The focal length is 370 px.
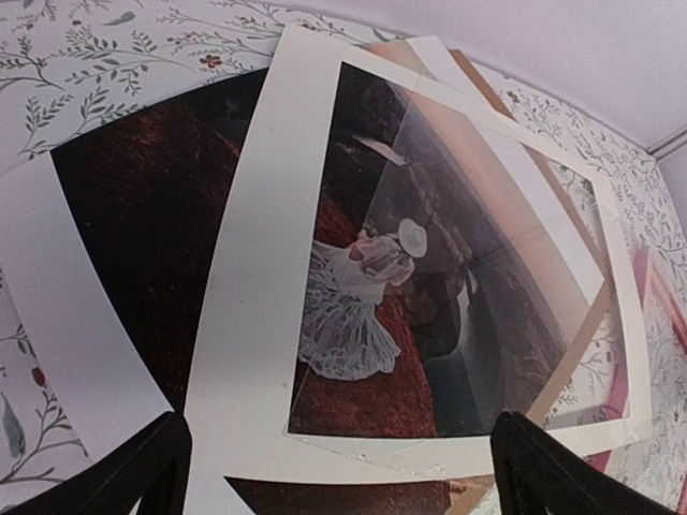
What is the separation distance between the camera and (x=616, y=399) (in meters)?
0.263

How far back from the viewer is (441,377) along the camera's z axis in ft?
0.658

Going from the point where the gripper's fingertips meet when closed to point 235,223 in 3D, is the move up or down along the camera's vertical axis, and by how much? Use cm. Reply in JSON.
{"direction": "up", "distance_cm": 6.7}

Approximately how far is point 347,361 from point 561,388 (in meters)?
0.183

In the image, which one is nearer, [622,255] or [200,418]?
[200,418]

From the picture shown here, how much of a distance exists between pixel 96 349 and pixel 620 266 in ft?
1.555

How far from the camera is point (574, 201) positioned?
1.080 feet

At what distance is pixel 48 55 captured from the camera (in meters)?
0.178

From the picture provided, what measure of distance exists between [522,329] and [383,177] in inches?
5.75

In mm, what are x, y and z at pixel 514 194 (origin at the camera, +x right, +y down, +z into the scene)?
(149, -49, 286)

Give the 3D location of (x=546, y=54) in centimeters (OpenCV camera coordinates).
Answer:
(25.9, -24.7, 36.1)

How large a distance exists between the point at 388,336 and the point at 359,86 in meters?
0.184

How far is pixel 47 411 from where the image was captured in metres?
0.123

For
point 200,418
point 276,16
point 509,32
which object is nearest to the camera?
point 200,418

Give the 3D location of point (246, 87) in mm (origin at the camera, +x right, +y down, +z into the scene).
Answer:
(-62, -110, 223)

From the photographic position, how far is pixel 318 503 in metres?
0.153

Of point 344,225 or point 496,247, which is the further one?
point 496,247

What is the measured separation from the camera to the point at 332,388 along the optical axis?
17.6cm

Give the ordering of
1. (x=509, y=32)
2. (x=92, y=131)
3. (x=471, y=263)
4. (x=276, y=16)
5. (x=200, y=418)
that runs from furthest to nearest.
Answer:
(x=509, y=32)
(x=276, y=16)
(x=471, y=263)
(x=92, y=131)
(x=200, y=418)

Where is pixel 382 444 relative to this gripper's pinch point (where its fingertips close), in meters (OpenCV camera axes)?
(0.022, 0.050, 0.081)

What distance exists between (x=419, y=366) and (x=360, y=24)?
297 millimetres

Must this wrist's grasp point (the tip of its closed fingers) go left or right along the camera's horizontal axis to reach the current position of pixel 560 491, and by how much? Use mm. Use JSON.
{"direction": "right", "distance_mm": 46}

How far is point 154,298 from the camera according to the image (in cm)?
16.0

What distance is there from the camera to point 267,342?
17.3 cm

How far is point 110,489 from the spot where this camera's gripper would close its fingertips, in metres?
0.062

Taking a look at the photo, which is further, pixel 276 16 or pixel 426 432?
pixel 276 16

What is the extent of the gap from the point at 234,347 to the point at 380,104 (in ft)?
0.658
